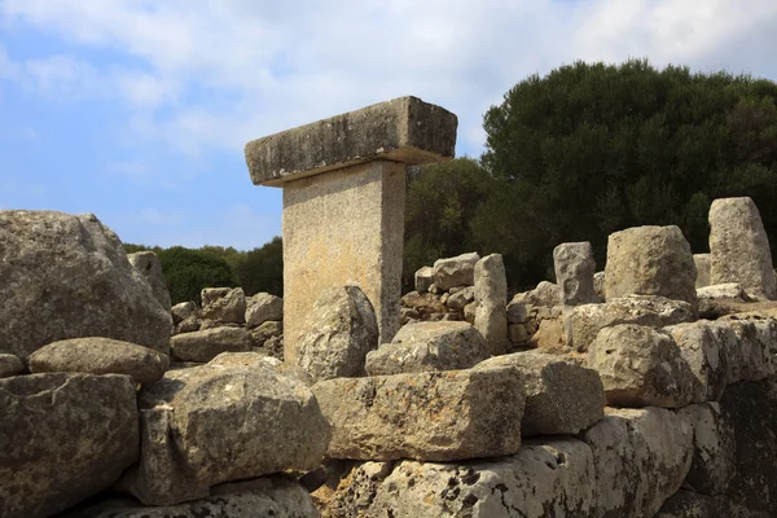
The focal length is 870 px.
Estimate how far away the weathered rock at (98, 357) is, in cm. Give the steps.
Opposite edges: (29, 354), (168, 368)
Real span: about 32.9 cm
Span in pixels = sqrt((168 - 29)^2 + (368 - 354)^2) = 140 px
Depth = focal length * real span / span in pixels = 870 * 32.9 / 140 = 204.4 cm
